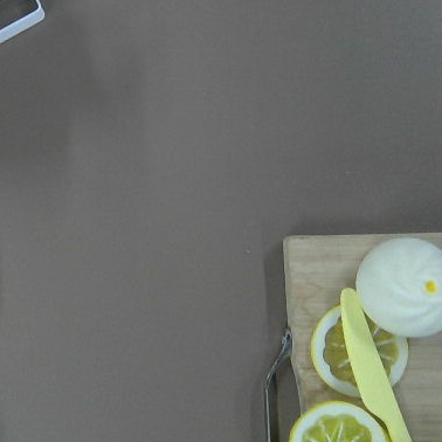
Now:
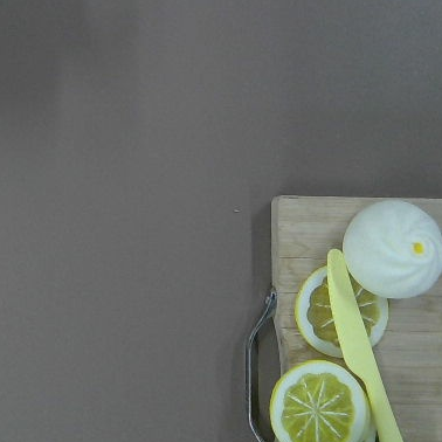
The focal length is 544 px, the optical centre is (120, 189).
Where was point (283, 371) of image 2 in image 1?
[302, 412]
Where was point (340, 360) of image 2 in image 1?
[359, 401]
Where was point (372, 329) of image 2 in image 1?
[392, 367]
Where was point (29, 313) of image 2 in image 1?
[50, 360]
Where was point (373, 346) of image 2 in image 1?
[393, 385]
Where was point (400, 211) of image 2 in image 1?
[411, 248]
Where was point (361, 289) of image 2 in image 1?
[378, 328]
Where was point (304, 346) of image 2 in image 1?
[322, 387]
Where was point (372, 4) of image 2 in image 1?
[375, 38]
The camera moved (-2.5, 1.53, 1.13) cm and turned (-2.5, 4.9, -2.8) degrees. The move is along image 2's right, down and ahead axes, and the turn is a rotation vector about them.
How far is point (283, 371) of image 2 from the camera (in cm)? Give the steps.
Same point in image 1: (302, 412)
Lens distortion: small
With the camera's turn undone = (302, 412) rotated by (2.5, -4.9, 2.8) degrees = (239, 387)
Shift in x = 239 − 283 = -44 px
Pixels from centre = 239 − 120 = 119 px
Depth = (focal length × move right − pixels from centre × move ahead) / shift = (544 × (-2.5) − 119 × 1.13) / (-44) = (-1360 − 134.47) / (-44) = -1494.47 / (-44) = 34.0 cm
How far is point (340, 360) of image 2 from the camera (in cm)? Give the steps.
Same point in image 1: (359, 401)
Lens distortion: small
With the camera's turn undone = (359, 401) rotated by (2.5, -4.9, 2.8) degrees = (293, 378)
Shift in x = 293 − 340 = -47 px
Pixels from centre = 293 − 120 = 173 px
Depth = (focal length × move right − pixels from centre × move ahead) / shift = (544 × (-2.5) − 173 × 1.13) / (-47) = (-1360 − 195.49) / (-47) = -1555.49 / (-47) = 33.1 cm
